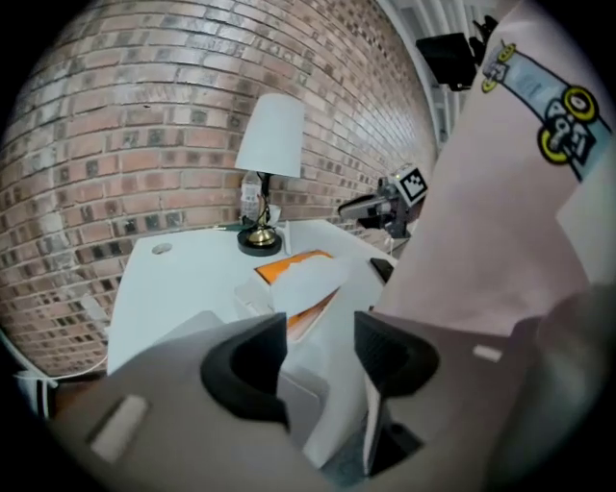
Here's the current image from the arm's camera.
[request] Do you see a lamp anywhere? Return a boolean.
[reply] True
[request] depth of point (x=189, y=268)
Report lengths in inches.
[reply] 10.2
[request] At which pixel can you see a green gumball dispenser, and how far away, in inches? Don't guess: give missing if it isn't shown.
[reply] missing
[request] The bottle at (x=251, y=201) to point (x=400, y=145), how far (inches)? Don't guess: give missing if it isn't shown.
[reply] 49.1
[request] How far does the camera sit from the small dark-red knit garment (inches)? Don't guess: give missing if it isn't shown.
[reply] missing
